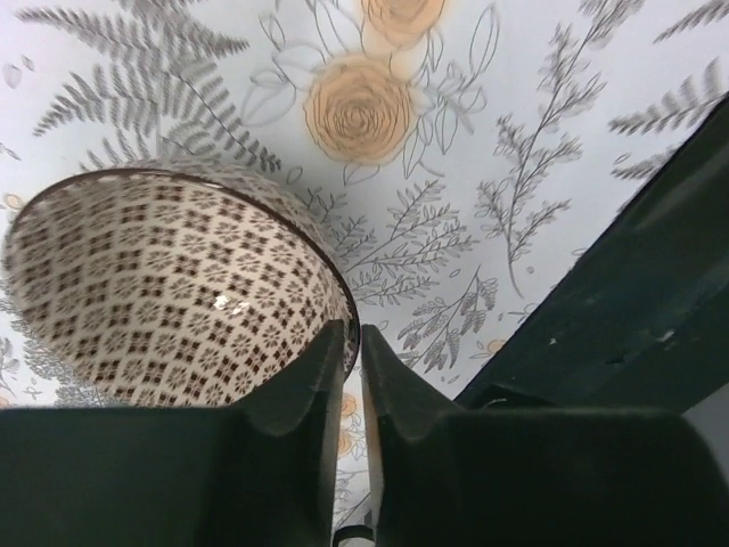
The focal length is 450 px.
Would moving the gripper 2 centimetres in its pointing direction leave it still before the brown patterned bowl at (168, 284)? yes
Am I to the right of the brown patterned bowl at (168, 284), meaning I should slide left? yes
